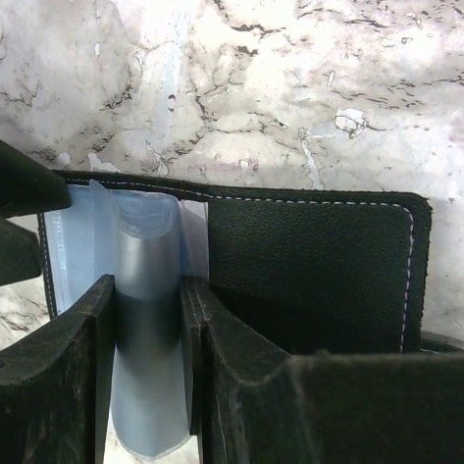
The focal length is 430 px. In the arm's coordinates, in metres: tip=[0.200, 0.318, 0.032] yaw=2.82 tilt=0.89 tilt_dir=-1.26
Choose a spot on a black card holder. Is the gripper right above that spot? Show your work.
Black card holder: pixel (318, 252)
Where the gripper would land: (150, 283)
Gap right in the picture ≈ 0.053 m
Gap up in the picture ≈ 0.015 m
Picture right, in the arm's axes = (cos(yaw), sin(yaw)) = (cos(2.82), sin(2.82)) = (-0.949, 0.316)
Picture up, in the arm's axes = (-sin(yaw), cos(yaw)) = (-0.316, -0.949)
Move = gap right × picture right + gap up × picture up = 0.053 × (-0.949, 0.316) + 0.015 × (-0.316, -0.949) = (-0.055, 0.003) m
Target = tip + move = (0.200, 0.318) + (-0.055, 0.003) = (0.145, 0.321) m
Distance to move = √((-0.055)² + 0.003²) = 0.055 m
Lined up (within 0.02 m)? 0.055 ≥ 0.02, so no
